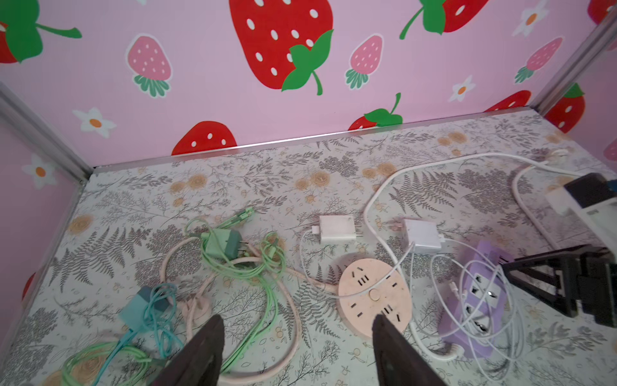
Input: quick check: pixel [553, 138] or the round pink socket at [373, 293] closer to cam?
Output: round pink socket at [373, 293]
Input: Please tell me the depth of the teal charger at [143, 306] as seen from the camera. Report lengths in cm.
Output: 30
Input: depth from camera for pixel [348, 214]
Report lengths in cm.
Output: 41
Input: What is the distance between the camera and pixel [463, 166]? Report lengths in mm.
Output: 464
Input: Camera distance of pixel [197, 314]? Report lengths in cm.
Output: 30
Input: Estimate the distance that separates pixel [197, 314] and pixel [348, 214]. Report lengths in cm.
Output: 28
